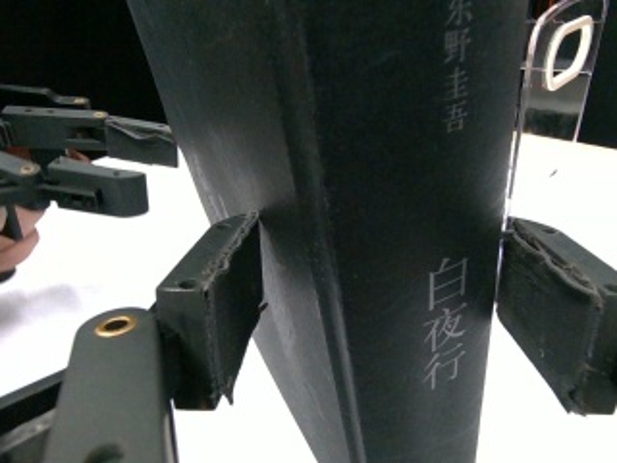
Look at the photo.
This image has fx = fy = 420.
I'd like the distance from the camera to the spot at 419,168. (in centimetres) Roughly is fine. Close to 7 cm.
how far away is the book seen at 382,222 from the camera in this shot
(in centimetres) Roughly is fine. That's 8 cm.
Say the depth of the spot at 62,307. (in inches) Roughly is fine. It's 12 in away.
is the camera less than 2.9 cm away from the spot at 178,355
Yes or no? no
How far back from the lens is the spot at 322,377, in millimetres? 95 mm or so.
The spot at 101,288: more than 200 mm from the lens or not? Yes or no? yes
